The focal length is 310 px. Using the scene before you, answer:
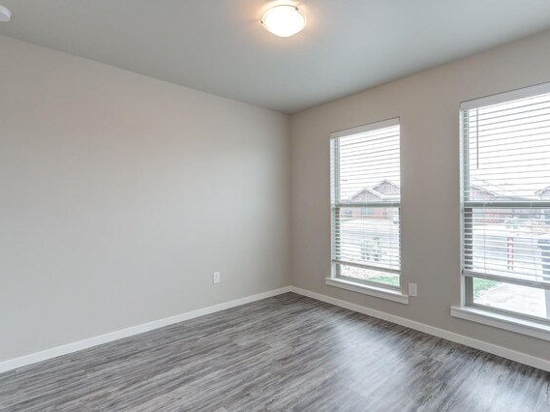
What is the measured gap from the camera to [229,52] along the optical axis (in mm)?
2660

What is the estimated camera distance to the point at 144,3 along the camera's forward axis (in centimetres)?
203

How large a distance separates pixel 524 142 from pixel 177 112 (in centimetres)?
322

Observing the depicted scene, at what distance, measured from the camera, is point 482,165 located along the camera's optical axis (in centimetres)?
261

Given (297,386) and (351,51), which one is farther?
(351,51)

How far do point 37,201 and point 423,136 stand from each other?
136 inches

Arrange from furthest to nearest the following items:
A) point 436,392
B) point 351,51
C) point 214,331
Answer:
point 214,331
point 351,51
point 436,392

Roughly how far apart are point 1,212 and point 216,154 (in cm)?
198

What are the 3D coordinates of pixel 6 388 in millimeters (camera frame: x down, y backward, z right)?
(1271, -2242, -1866)

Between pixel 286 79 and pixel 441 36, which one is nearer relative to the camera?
pixel 441 36

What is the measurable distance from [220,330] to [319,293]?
4.87 feet

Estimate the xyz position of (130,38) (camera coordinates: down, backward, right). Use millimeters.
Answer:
(-1304, -2457, -1120)

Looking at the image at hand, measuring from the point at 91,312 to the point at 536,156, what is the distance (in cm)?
393

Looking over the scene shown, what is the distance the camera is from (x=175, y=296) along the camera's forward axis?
11.1 feet

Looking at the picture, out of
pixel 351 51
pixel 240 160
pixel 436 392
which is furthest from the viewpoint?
pixel 240 160

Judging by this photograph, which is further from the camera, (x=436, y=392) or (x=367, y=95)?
(x=367, y=95)

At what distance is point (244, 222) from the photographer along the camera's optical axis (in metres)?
3.97

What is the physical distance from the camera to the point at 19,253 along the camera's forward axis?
2526 mm

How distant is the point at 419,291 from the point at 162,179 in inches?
112

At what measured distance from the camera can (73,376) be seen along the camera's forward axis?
236 centimetres

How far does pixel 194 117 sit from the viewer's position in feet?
11.5

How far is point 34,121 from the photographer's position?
2586 millimetres

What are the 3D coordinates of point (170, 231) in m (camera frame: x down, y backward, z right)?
(0.27, -3.34, -1.10)
